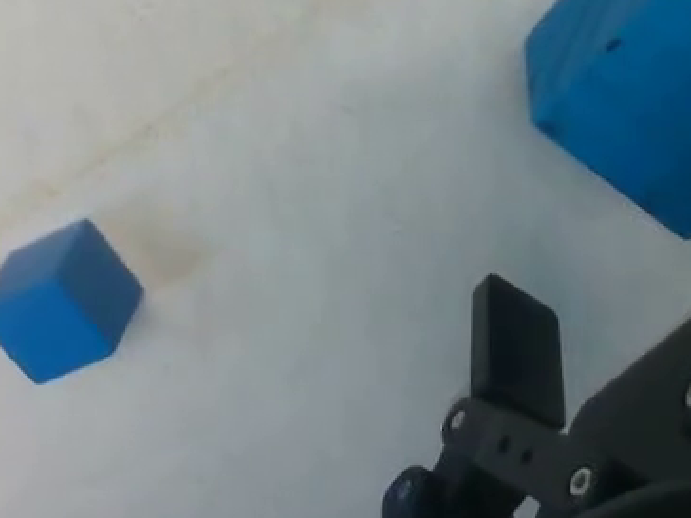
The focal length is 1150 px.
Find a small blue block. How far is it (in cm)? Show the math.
Pixel: (59, 304)
Opposite edges: (4, 348), (118, 259)
Apparent size = √((118 − 4)² + (348 − 259)²) = 145 px
True size ≈ 3.9 cm
Depth = focal length × true size ÷ apparent size = 1150 × 3.9 ÷ 145 = 30.9 cm
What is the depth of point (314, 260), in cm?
33.6
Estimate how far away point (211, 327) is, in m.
0.350
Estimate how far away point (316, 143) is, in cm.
31.4
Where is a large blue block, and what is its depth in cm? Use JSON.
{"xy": [667, 74], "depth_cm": 24.5}
